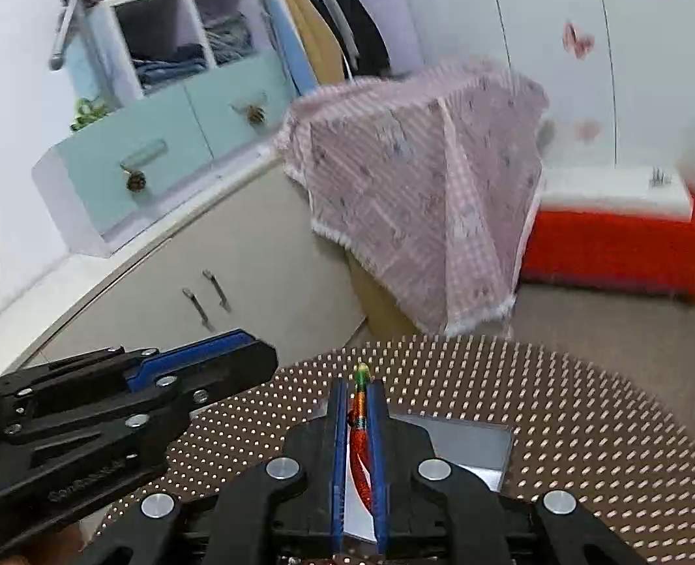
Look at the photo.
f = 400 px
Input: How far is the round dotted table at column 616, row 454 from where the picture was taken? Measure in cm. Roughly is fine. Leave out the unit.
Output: 23
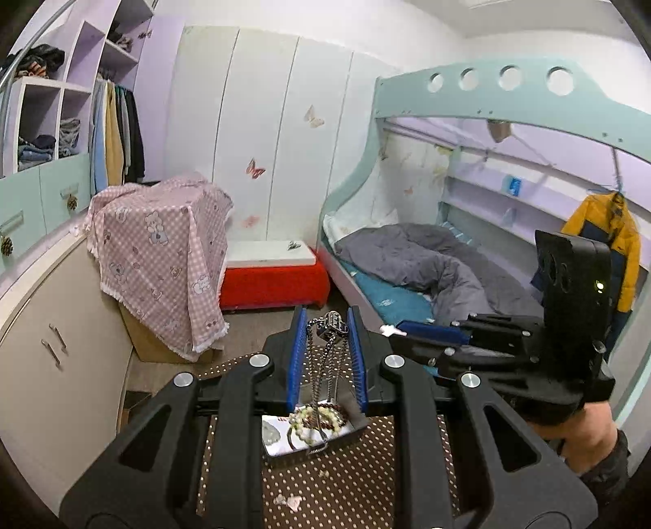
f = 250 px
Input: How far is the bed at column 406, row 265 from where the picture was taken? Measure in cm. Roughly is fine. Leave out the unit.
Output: 130
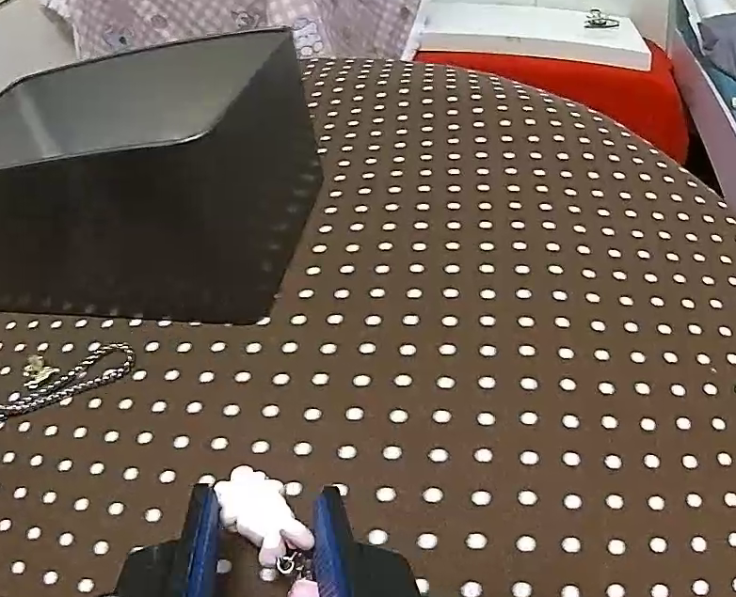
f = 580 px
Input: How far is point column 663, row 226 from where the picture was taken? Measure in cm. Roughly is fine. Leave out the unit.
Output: 21
